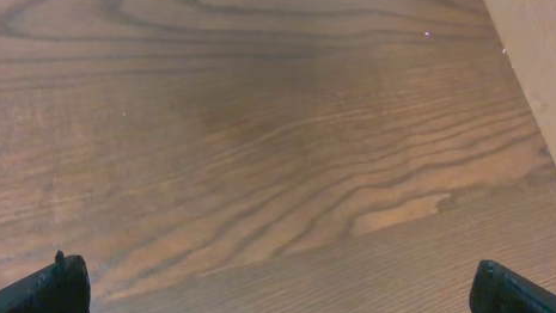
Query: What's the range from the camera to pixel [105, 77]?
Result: 14.2 in, roughly.
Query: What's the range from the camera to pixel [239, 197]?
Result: 14.1 in, roughly.
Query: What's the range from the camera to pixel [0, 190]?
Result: 12.3 in, roughly.
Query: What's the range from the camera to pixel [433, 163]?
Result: 16.6 in, roughly.
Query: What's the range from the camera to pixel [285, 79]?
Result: 15.9 in, roughly.
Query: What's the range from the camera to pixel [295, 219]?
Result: 14.4 in, roughly.
